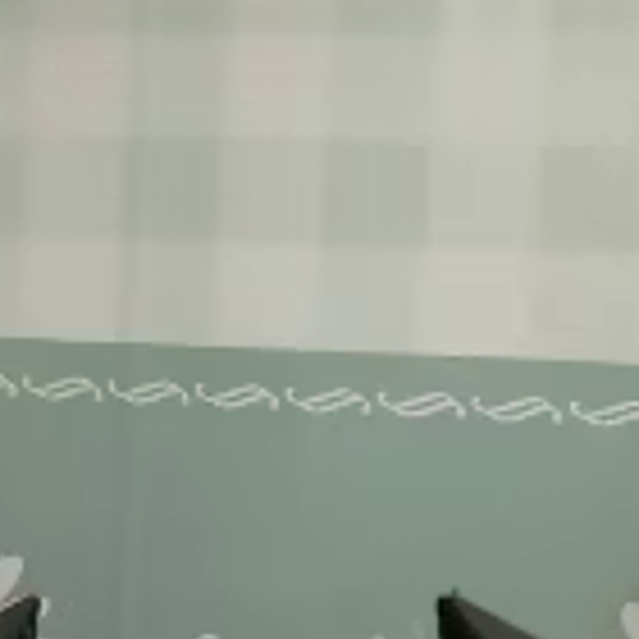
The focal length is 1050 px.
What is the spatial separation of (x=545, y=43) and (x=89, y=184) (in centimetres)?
18.7

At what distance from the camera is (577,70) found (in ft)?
1.379

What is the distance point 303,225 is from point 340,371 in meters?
0.060

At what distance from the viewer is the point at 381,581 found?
408 mm

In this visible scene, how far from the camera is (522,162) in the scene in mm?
419

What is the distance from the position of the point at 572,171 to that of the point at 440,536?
149 millimetres

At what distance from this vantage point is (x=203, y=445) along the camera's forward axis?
0.417m

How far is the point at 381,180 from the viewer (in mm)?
423

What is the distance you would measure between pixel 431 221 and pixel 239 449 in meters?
0.117

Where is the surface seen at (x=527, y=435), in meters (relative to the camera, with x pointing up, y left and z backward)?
(-0.045, -0.080, -0.410)

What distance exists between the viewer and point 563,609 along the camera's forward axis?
402mm

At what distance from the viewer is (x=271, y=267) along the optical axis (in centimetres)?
42.2

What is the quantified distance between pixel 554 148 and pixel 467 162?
0.107ft

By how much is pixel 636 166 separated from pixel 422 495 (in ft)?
0.489

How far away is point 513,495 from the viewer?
16.06 inches

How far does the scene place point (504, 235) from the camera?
1.369ft

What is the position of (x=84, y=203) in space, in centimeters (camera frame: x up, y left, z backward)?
(4.8, 9.7, -43.1)

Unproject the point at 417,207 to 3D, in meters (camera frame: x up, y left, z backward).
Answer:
(0.043, -0.038, -0.421)
